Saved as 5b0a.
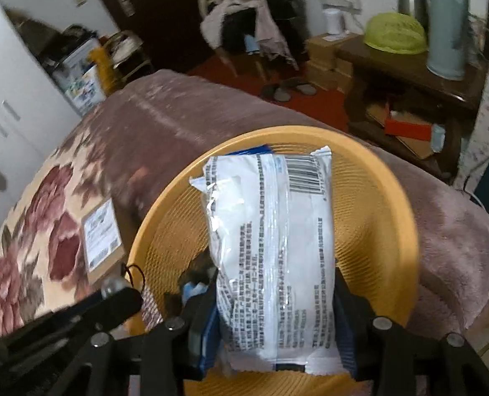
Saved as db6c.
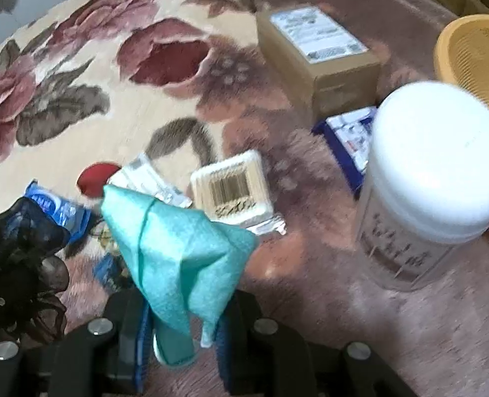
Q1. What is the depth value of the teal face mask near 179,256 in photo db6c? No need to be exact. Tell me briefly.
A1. 8 cm, roughly.

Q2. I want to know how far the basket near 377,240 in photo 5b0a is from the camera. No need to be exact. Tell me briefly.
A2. Depth: 19 cm.

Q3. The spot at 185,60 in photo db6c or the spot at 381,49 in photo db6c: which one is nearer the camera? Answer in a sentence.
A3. The spot at 381,49 in photo db6c is the nearer one.

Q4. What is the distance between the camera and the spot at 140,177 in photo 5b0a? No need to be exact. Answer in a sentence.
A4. I'd estimate 52 cm.

